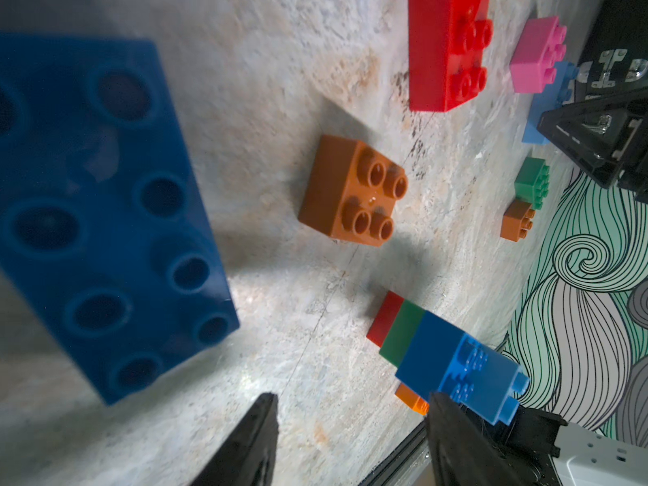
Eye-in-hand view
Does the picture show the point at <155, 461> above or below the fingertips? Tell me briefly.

The point at <155, 461> appears below the fingertips in the picture.

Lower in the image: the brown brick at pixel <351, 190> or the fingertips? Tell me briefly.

The fingertips are lower in the image.

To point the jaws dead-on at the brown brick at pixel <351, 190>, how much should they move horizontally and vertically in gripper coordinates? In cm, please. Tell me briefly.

You'd move 0.1 centimeters left and 6.2 centimeters up.

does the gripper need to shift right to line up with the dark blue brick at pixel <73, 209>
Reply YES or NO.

NO

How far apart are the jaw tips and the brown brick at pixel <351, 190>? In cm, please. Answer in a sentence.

The distance from the fingertips to the brown brick at pixel <351, 190> is 6.9 centimeters.

